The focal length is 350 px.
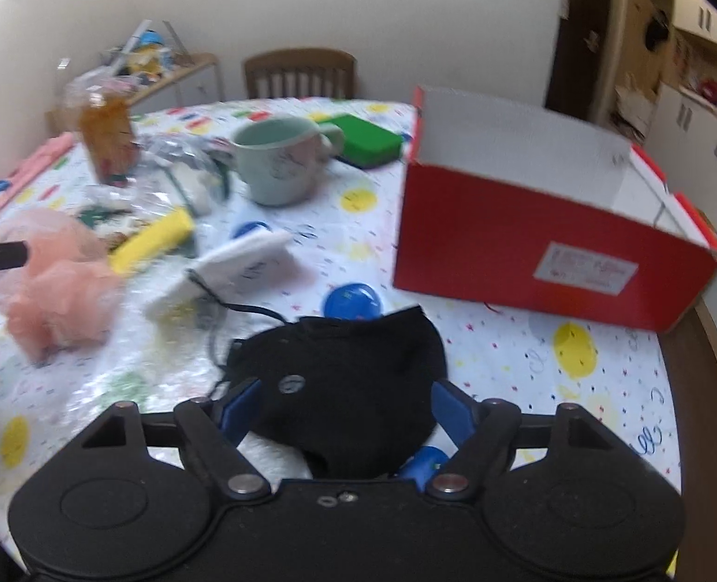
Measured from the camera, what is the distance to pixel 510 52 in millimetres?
920

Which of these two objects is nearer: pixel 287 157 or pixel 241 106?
pixel 287 157

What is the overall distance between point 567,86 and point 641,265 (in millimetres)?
2923

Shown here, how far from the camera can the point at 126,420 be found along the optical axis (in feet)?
0.25

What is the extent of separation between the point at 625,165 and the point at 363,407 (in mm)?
405

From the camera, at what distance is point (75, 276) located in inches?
7.51

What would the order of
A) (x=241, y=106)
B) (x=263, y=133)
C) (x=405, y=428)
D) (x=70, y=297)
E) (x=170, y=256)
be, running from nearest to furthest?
(x=405, y=428) < (x=70, y=297) < (x=170, y=256) < (x=263, y=133) < (x=241, y=106)

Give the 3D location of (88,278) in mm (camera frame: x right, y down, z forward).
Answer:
(-206, -11, 205)

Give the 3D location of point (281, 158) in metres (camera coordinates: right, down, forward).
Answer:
(-0.068, -0.118, 0.287)

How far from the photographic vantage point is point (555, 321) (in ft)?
0.79

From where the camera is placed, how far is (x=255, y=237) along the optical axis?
24.1cm

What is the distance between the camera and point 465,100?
31.4 centimetres

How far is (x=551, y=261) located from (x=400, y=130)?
14.02 inches

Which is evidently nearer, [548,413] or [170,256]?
[548,413]

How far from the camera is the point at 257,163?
28.8 centimetres

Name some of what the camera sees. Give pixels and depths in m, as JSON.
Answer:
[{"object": "black face mask", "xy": [352, 381], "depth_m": 0.182}, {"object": "green sponge", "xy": [366, 140], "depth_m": 0.378}, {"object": "open red box", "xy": [543, 237], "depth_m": 0.191}]

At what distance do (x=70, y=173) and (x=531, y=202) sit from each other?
726mm

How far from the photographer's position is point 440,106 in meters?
0.32
